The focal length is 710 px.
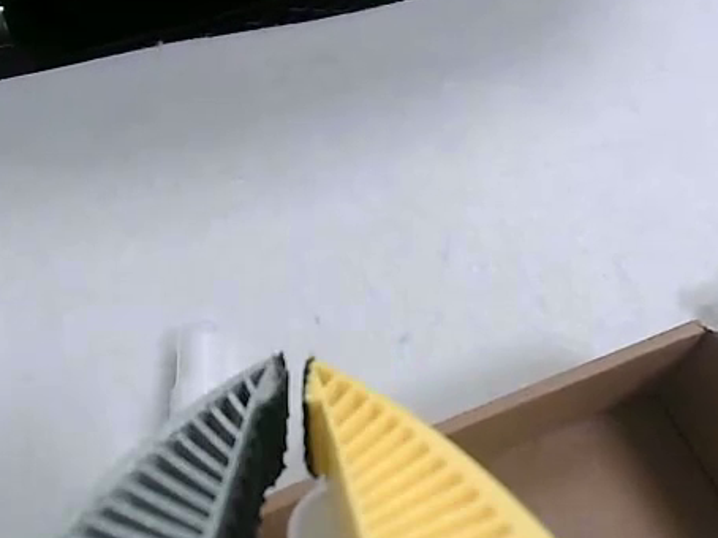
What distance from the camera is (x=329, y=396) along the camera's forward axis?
0.12 m

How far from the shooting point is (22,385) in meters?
0.27

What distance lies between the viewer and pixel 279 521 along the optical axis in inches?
7.95

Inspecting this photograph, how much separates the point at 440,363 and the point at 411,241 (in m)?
0.05

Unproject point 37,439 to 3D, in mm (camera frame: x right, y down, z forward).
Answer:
(-115, 60, 256)

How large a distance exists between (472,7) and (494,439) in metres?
0.22

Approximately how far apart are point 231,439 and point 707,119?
296 mm

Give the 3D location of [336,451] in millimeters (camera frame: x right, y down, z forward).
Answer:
(-4, 28, 110)

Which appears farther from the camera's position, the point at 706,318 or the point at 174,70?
the point at 174,70

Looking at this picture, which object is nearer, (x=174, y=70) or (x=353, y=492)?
(x=353, y=492)

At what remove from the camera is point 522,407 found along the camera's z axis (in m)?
0.21

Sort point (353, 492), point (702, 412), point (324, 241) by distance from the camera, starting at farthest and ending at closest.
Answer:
1. point (324, 241)
2. point (702, 412)
3. point (353, 492)

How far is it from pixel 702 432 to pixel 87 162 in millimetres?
263

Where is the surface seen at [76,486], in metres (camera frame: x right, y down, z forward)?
(-0.097, 0.075, 0.249)

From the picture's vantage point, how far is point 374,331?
0.903ft

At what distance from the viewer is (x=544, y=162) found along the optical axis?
1.025 ft

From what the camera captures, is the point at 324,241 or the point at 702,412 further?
the point at 324,241

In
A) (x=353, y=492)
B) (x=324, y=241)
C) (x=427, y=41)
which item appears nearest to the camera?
(x=353, y=492)

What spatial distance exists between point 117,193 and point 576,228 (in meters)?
0.19

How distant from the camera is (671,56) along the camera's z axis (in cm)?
34.1

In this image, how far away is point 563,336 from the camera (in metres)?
0.28

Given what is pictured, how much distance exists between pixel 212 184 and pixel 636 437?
192mm

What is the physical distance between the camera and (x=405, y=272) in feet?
0.94
